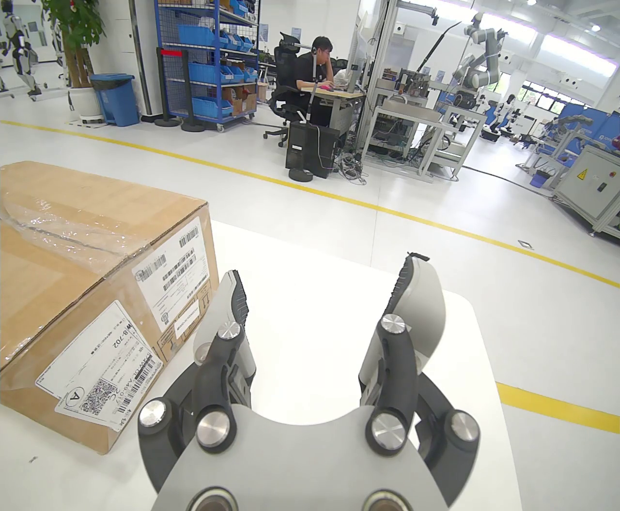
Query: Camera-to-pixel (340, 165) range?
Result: 2.5 meters
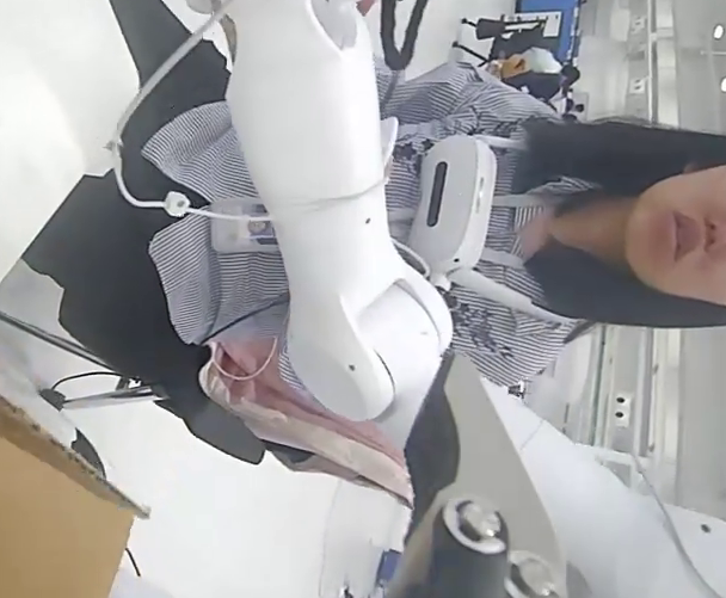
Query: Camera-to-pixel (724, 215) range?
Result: 0.7 meters
